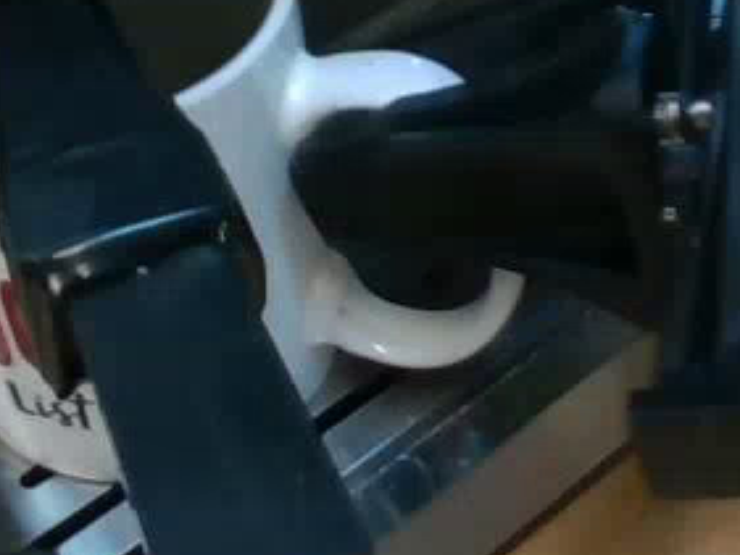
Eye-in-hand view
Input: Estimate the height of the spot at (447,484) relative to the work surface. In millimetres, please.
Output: 50 millimetres
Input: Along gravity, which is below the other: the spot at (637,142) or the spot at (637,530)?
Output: the spot at (637,530)
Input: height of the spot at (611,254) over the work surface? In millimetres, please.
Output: 123 millimetres
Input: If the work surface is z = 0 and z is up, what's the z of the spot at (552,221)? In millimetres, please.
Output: 125 millimetres
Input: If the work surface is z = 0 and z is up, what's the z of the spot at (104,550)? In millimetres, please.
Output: 56 millimetres
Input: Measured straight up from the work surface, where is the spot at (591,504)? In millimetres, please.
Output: 0 millimetres
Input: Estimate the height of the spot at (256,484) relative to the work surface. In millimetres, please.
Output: 192 millimetres
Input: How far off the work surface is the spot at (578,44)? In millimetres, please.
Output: 152 millimetres
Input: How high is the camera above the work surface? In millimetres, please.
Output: 320 millimetres
